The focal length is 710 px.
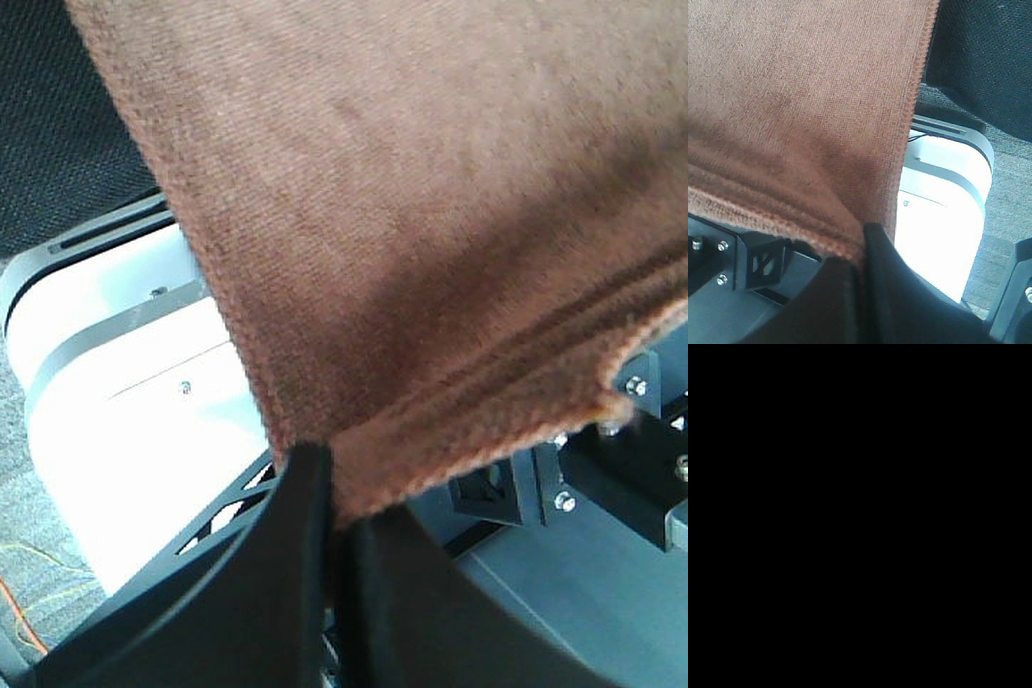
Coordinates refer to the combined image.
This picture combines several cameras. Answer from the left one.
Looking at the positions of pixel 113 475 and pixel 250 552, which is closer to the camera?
pixel 250 552

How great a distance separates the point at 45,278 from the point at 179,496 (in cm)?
19.6

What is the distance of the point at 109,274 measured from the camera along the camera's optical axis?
555 mm

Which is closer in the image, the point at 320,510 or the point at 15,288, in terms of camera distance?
the point at 320,510

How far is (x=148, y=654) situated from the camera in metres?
0.064

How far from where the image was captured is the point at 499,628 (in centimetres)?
7.0

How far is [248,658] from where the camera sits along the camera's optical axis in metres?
0.063

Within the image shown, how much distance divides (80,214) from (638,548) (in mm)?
297

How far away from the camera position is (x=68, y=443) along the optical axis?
18.21 inches

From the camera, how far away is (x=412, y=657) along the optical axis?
64mm

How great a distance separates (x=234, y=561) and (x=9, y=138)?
0.581ft

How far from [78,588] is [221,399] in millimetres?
681

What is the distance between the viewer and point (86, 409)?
456 mm

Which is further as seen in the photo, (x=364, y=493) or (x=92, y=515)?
(x=92, y=515)

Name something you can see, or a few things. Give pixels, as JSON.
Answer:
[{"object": "towel", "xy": [446, 201]}]

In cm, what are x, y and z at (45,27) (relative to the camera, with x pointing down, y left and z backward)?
(-9.2, 8.7, -20.2)

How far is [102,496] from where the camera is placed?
1.597 feet

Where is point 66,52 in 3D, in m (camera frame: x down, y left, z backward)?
(-0.087, 0.083, -0.207)
